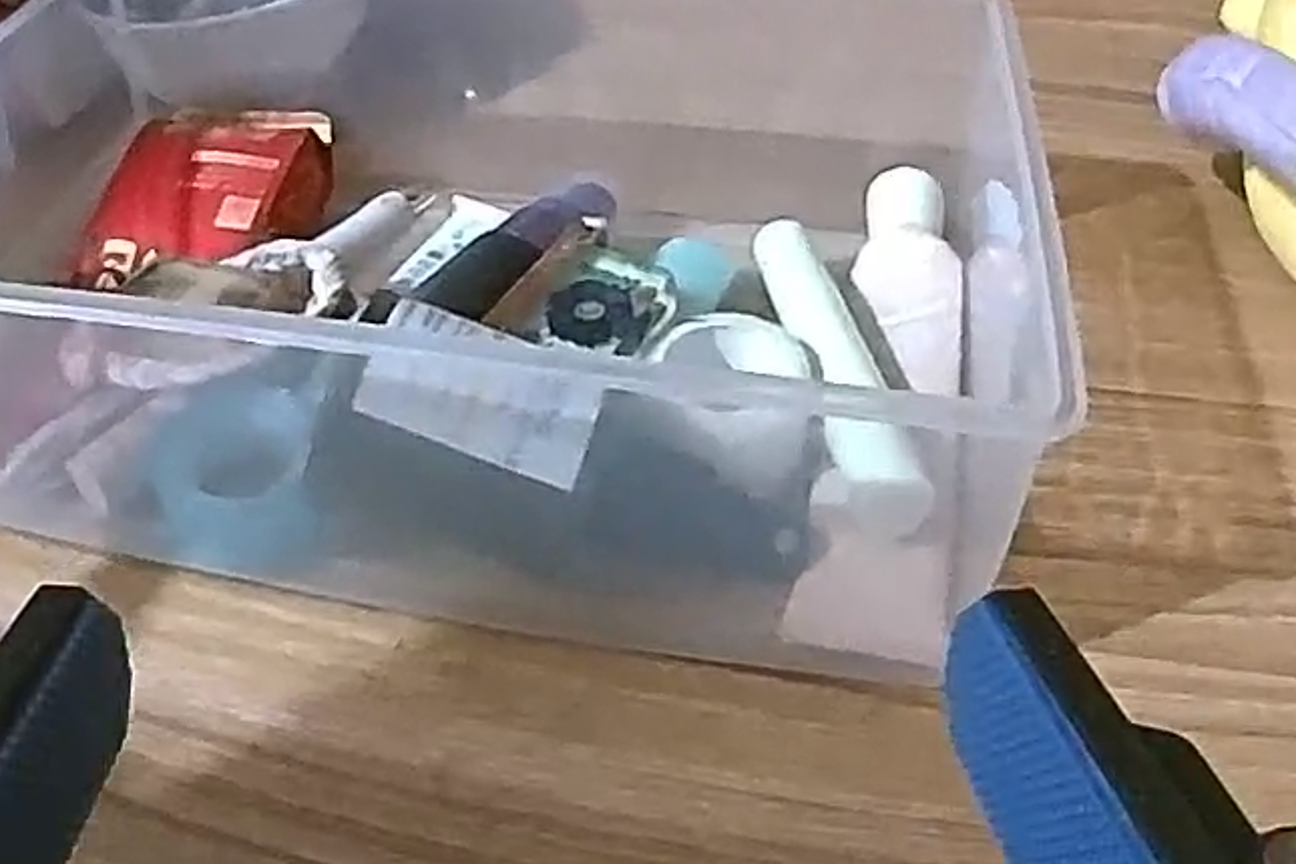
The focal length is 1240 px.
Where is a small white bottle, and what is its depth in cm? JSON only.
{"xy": [905, 274], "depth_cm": 29.2}
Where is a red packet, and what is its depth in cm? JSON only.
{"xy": [201, 183], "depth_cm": 33.0}
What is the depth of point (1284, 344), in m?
0.287
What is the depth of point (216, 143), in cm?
33.8
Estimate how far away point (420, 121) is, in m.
0.351
